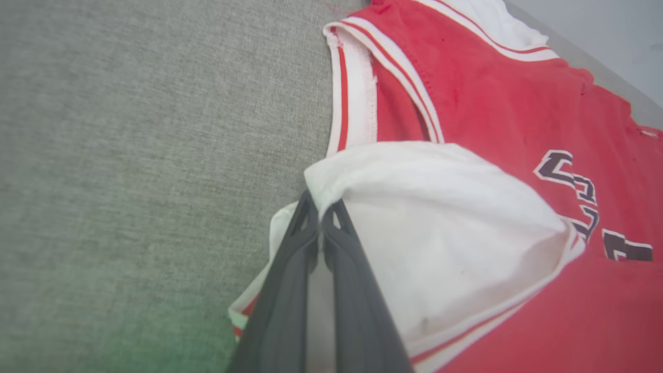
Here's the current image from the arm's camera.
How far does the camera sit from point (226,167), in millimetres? 103
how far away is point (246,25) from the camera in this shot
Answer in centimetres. 12.9
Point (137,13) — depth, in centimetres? 11.1
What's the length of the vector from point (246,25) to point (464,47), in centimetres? 14.1
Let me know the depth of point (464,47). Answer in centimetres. 17.0
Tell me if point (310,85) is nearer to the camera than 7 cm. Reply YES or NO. NO.
